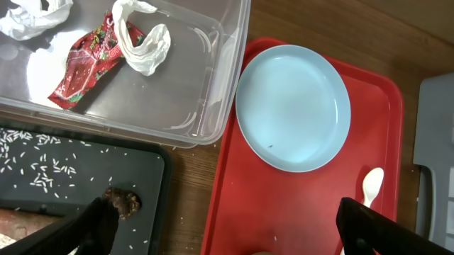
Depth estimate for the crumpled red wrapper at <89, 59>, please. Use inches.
10.6 in, roughly.
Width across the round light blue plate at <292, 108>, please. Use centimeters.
Best guess: 18.5 cm.
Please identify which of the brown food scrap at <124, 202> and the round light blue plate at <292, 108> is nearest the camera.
The brown food scrap is in front.
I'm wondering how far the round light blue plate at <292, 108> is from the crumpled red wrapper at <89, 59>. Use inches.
The distance is about 10.9 in.
